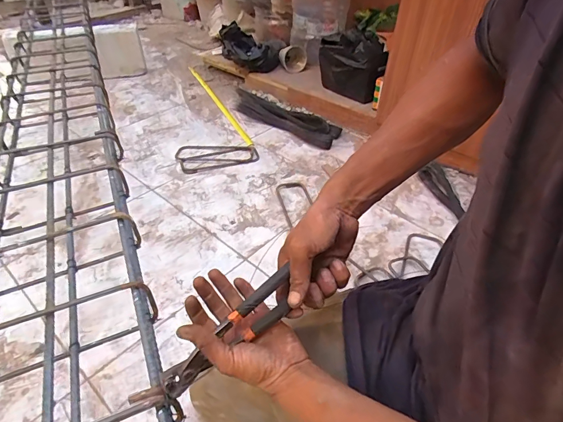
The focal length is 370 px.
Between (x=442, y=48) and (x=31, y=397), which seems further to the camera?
(x=442, y=48)

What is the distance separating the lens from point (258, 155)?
1.258 metres

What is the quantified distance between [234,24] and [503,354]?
1772mm

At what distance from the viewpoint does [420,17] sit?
1.013 metres

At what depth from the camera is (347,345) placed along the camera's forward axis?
1.498 ft

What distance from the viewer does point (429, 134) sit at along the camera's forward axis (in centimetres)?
42.3

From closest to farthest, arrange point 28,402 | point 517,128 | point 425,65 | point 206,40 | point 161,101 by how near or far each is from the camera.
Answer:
point 517,128 → point 28,402 → point 425,65 → point 161,101 → point 206,40

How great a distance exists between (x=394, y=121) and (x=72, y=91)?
1.055 m

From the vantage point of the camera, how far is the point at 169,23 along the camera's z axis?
7.794 ft

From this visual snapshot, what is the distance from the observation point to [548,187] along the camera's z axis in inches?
7.83

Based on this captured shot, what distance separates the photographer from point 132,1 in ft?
8.029

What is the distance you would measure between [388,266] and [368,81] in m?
0.747

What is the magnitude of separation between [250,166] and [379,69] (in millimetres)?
550

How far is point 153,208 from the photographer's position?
41.10 inches

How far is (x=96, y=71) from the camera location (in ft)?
3.819

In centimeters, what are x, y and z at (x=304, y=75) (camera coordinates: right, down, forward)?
(10.1, -58.7, 162.5)

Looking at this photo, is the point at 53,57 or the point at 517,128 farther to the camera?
the point at 53,57

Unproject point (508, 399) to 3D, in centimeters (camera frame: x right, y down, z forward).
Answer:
(15.1, 12.5, 24.9)

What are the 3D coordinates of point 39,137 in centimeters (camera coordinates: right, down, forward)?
(-80.5, -24.5, 124.3)

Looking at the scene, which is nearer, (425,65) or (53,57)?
(425,65)

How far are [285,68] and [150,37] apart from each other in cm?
101.1

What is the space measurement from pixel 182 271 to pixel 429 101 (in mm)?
669

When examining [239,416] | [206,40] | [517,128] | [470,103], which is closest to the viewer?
[517,128]
